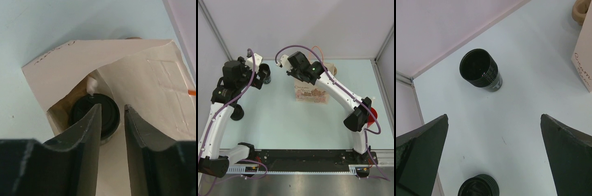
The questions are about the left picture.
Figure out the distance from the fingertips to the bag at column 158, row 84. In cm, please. 10.7
